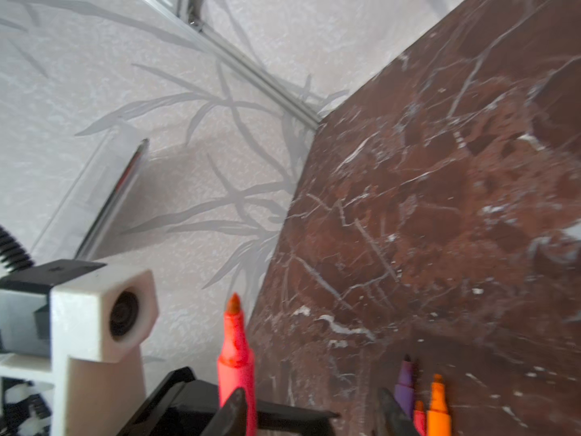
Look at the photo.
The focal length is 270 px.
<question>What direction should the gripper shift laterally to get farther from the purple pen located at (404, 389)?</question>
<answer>left</answer>
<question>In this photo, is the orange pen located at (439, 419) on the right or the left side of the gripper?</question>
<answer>right</answer>
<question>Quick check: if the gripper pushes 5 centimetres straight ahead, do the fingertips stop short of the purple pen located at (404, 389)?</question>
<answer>yes</answer>
